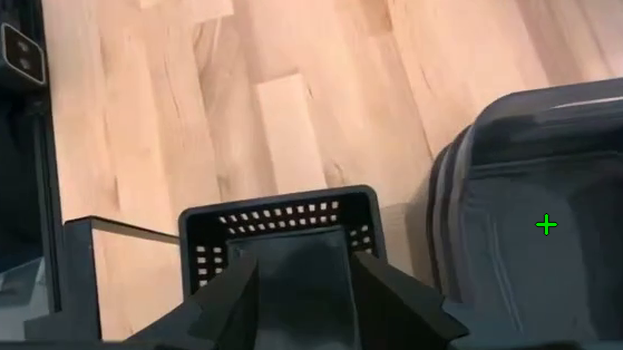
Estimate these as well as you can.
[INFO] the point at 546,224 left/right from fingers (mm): right by 198
